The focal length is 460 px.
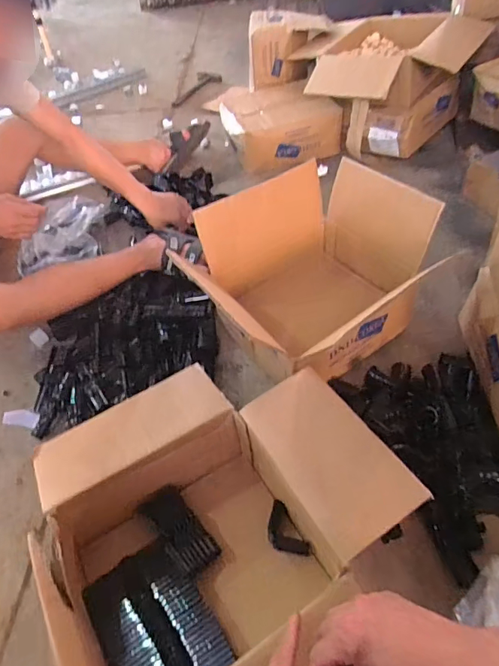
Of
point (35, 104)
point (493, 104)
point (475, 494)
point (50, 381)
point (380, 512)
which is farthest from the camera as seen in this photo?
point (493, 104)

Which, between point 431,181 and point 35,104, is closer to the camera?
point 35,104

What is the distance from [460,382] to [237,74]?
1951mm

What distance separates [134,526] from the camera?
2.230 feet

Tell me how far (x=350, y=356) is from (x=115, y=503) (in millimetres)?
486

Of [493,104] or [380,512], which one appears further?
[493,104]

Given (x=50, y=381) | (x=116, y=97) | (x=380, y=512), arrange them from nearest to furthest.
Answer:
(x=380, y=512)
(x=50, y=381)
(x=116, y=97)

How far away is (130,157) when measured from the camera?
1484 millimetres

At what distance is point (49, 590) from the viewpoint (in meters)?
0.57

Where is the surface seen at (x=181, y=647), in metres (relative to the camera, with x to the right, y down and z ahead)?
(-0.087, 0.403, 0.589)

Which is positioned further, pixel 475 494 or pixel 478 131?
pixel 478 131

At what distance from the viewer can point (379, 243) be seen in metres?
0.97

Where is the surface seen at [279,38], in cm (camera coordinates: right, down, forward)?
(10.6, -104.7, 163.5)

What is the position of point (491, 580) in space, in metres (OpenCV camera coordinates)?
(0.307, 0.314, 0.583)

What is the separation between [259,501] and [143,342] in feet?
1.33

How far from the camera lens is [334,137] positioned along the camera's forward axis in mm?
1504

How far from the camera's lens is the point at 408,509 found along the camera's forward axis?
57.4 cm

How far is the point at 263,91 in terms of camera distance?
1696 millimetres

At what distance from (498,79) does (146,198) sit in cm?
109.5

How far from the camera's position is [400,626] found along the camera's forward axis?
0.35 metres

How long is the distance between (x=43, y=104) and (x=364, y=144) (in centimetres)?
97.0

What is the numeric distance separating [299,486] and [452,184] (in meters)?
1.27

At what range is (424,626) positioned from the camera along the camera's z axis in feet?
1.14
